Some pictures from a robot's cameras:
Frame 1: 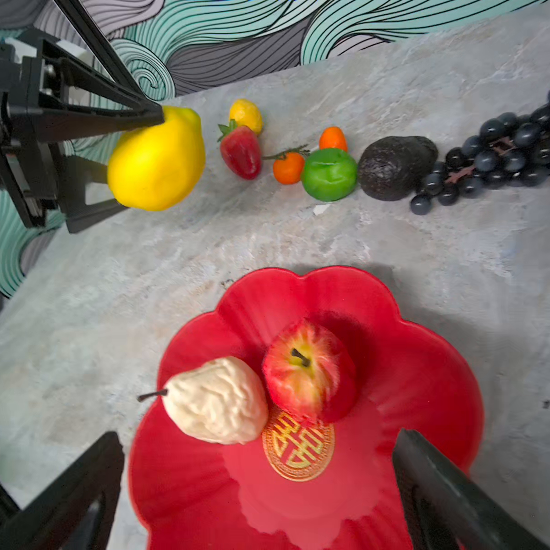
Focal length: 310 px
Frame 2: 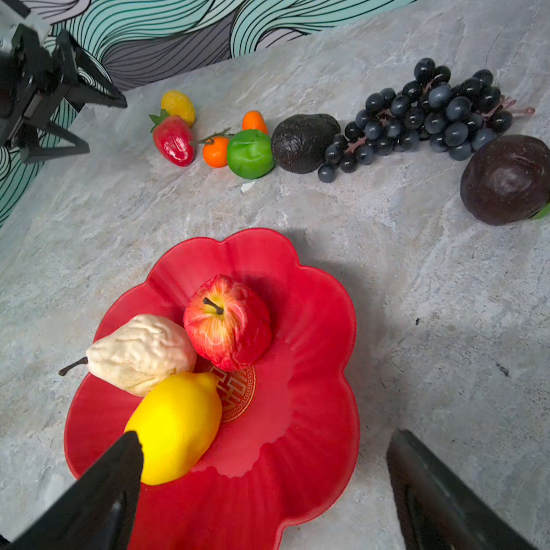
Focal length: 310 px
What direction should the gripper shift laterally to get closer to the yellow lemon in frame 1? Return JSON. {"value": "left"}
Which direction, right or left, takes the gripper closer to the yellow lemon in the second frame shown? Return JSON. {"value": "left"}
